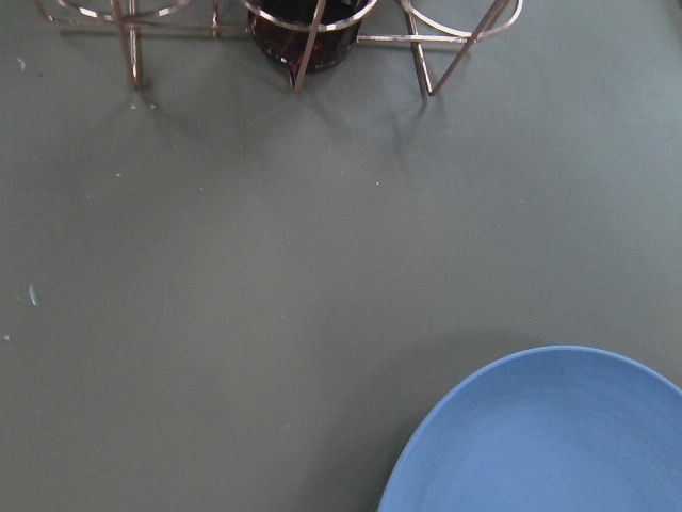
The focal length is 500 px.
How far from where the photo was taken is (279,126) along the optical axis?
28.9 cm

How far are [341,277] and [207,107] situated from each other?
4.85 inches

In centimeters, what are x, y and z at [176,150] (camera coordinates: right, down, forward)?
(-8.9, -5.8, 26.8)

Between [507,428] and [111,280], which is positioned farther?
[507,428]

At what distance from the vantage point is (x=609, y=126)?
1.162ft

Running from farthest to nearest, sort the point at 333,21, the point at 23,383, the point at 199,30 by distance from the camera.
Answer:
1. the point at 199,30
2. the point at 333,21
3. the point at 23,383

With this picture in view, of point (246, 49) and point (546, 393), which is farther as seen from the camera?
point (246, 49)

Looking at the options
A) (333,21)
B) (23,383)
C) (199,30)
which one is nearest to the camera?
(23,383)

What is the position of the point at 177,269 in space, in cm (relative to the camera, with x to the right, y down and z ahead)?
(-8.3, 0.5, 25.0)

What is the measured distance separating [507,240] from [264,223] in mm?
148

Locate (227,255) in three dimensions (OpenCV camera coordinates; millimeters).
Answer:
(-59, -2, 258)

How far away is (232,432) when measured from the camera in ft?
0.768

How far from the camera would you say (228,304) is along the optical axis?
0.251 meters

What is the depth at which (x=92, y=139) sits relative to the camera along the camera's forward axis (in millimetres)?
259

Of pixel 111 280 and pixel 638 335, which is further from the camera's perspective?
pixel 638 335

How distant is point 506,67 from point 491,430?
24.3 cm

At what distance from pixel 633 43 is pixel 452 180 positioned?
218mm

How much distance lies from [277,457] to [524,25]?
1.110ft

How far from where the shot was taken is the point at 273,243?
10.49 inches

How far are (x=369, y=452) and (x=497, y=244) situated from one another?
0.143 m

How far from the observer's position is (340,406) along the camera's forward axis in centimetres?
25.0

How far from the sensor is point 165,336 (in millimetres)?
239

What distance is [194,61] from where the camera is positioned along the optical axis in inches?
11.31
